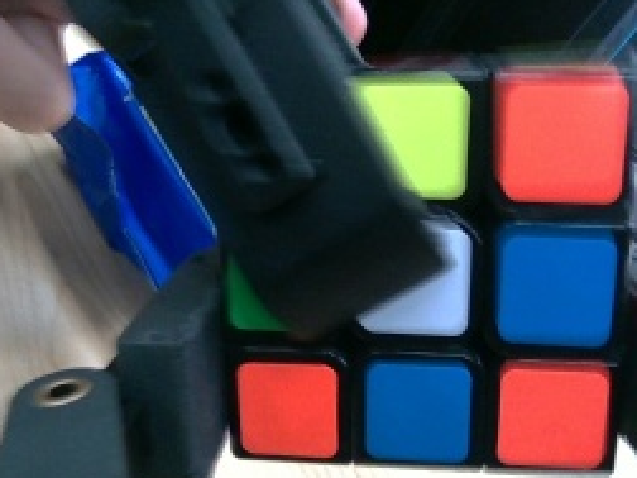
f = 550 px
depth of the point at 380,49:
151.7 cm.
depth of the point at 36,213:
21.9 cm.
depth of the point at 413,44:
150.7 cm.
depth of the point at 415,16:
147.8 cm.
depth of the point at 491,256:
7.5 cm.
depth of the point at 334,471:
19.7 cm.
